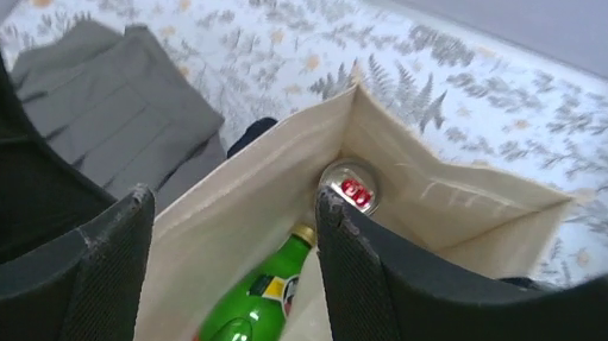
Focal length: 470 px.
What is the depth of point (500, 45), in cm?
55.3
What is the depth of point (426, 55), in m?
0.56
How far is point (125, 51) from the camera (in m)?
0.57
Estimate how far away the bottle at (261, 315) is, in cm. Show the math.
Actual span ≈ 6.0 cm
Edges: (228, 293), (282, 330)
Apparent span = √((282 − 228)² + (330 − 293)²) = 65 px
Distance from the camera = focal length × actual span / apparent span = 470 × 6.0 / 65 = 43.4 cm
